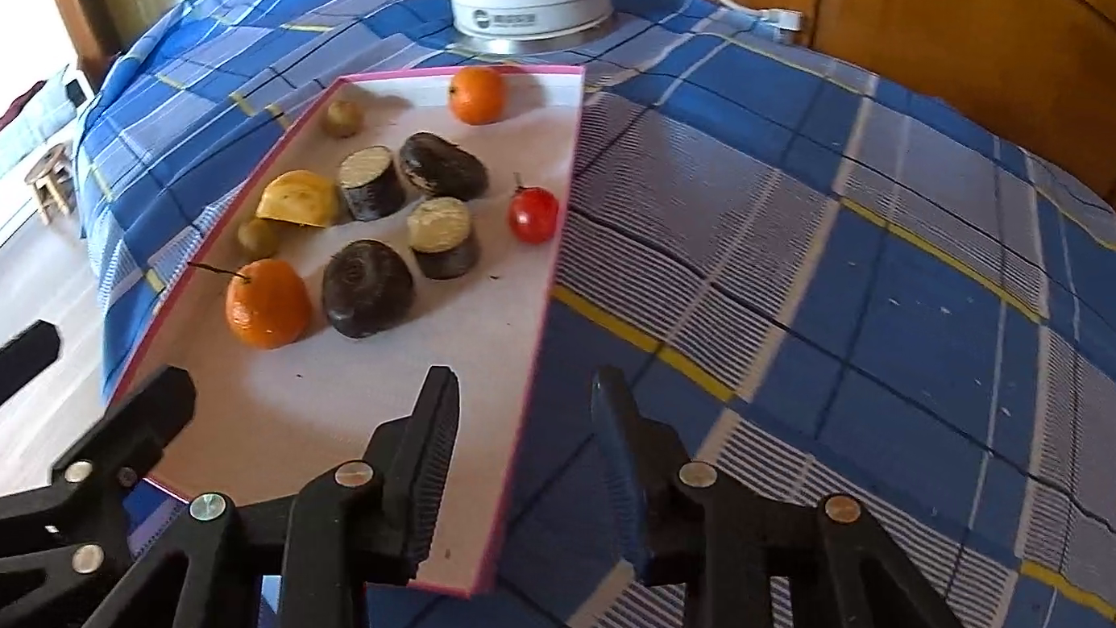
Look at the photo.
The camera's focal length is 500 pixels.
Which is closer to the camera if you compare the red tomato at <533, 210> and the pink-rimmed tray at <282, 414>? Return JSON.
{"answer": "pink-rimmed tray"}
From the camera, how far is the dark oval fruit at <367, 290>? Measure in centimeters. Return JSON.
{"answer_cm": 19.9}
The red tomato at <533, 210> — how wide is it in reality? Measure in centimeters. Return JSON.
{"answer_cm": 2.3}
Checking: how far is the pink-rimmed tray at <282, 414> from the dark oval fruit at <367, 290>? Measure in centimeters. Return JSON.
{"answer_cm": 6.7}
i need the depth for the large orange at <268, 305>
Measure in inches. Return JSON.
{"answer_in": 7.6}
